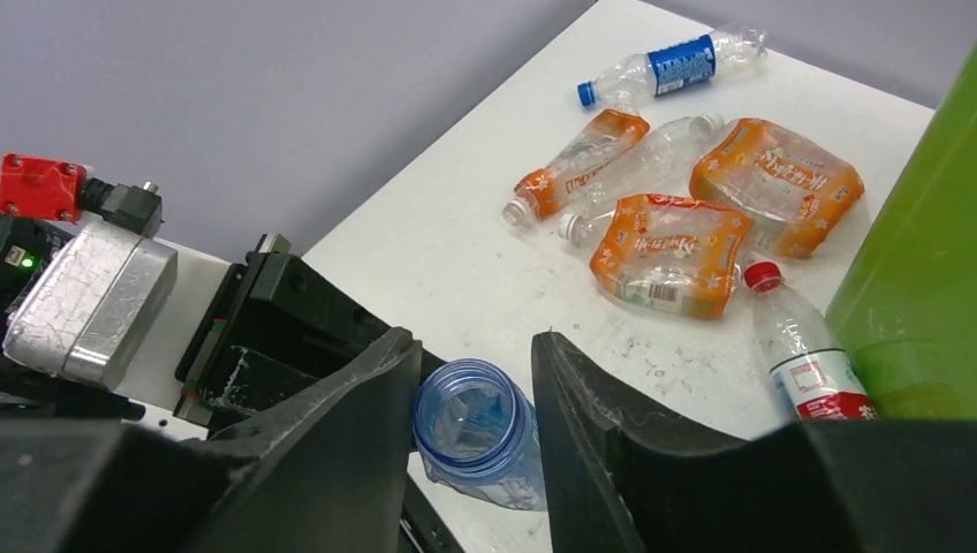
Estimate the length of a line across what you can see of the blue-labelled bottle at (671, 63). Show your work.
Actual span ≈ 5.2 cm
Edges: (667, 48), (679, 88)
Span in the image = sqrt((679 - 667)^2 + (88 - 48)^2) = 42 px
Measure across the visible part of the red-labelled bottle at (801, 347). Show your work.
Actual span ≈ 6.4 cm
Edges: (764, 369), (830, 331)
Span in the image = sqrt((830 - 764)^2 + (369 - 331)^2) = 76 px
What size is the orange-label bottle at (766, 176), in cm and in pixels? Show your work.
Actual span ≈ 13.7 cm
Edges: (722, 141), (831, 228)
Span in the image = sqrt((831 - 722)^2 + (228 - 141)^2) = 139 px
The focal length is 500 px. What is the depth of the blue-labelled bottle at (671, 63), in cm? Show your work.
Distance = focal length * actual span / span in the image = 500 * 5.2 / 42 = 61.9 cm
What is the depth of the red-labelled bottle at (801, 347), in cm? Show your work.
Distance = focal length * actual span / span in the image = 500 * 6.4 / 76 = 42.1 cm
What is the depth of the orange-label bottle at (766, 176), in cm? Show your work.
Distance = focal length * actual span / span in the image = 500 * 13.7 / 139 = 49.3 cm
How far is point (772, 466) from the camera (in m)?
0.03
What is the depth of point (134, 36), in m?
0.48
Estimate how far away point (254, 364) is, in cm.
18.0
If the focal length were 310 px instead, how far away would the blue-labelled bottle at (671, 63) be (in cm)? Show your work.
Distance = focal length * actual span / span in the image = 310 * 5.2 / 42 = 38.4 cm
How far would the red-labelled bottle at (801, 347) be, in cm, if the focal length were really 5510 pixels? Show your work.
Distance = focal length * actual span / span in the image = 5510 * 6.4 / 76 = 464.0 cm
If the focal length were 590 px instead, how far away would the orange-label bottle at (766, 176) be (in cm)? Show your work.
Distance = focal length * actual span / span in the image = 590 * 13.7 / 139 = 58.2 cm
